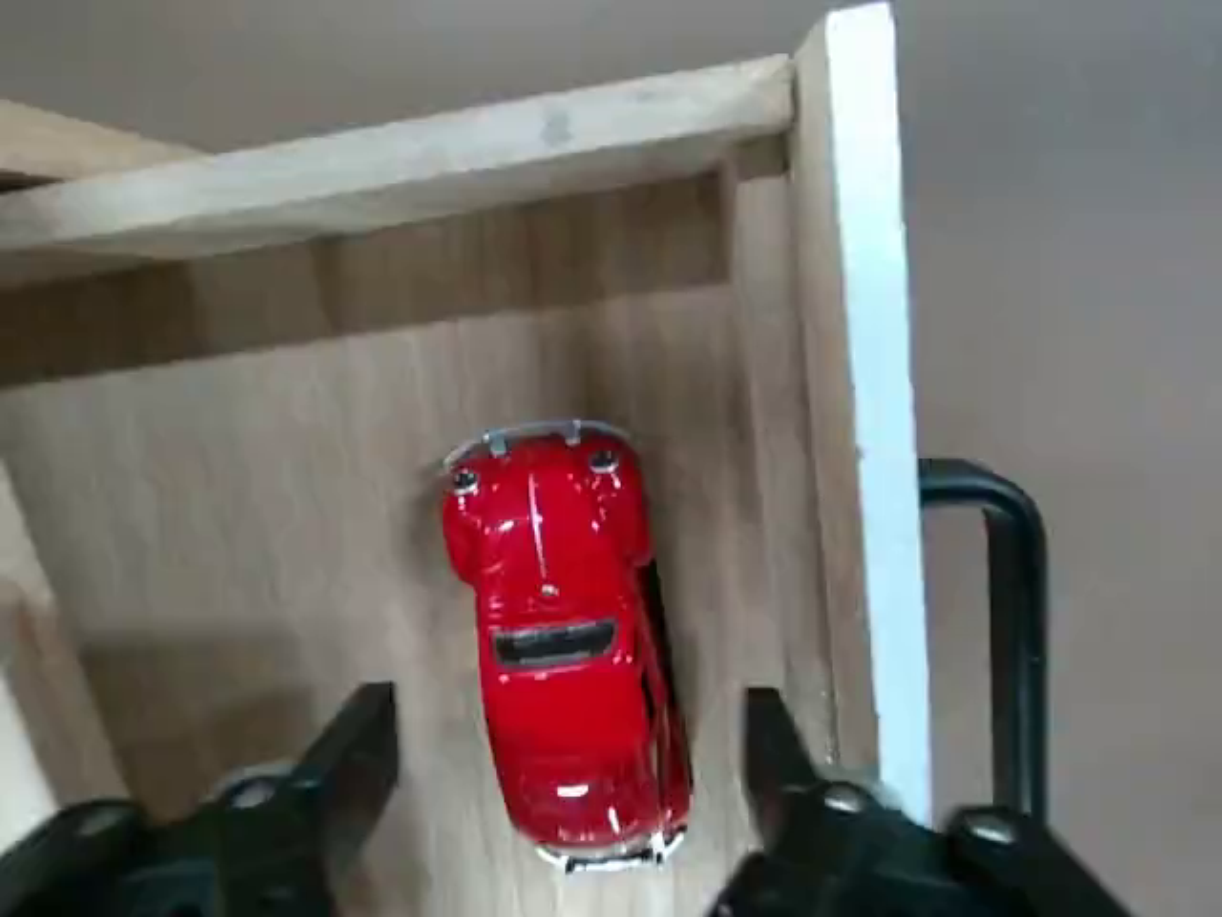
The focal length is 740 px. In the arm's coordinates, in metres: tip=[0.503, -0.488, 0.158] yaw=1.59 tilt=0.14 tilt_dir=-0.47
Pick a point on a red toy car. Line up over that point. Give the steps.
Red toy car: at (564, 660)
Where the gripper would land: (575, 709)
Offset right in the image ≈ -0.002 m
Offset up in the image ≈ 0.013 m
Image right, in the arm's axes = (cos(yaw), sin(yaw)) = (cos(1.59), sin(1.59)) = (-0.019, 1.000)
Image up, in the arm's axes = (-sin(yaw), cos(yaw)) = (-1.000, -0.019)
Move = offset right × image right + offset up × image up = -0.002 × (-0.019, 1.000) + 0.013 × (-1.000, -0.019) = (-0.013, -0.002) m
Target = tip + move = (0.503, -0.488) + (-0.013, -0.002) = (0.490, -0.490) m
Length of the move = √((-0.013)² + (-0.002)²) = 0.013 m
Lined up already (within 0.02 m)? 0.013 < 0.02, so yes
